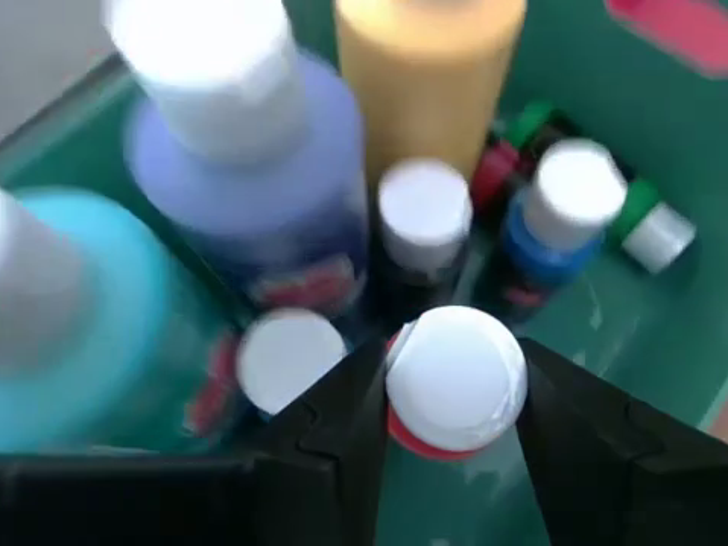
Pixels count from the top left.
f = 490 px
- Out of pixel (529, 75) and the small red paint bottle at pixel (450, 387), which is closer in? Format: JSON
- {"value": "small red paint bottle at pixel (450, 387)"}
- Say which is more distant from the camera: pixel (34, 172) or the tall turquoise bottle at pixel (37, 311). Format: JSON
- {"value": "pixel (34, 172)"}
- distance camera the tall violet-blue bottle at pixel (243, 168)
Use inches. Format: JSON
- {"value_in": 3.9}
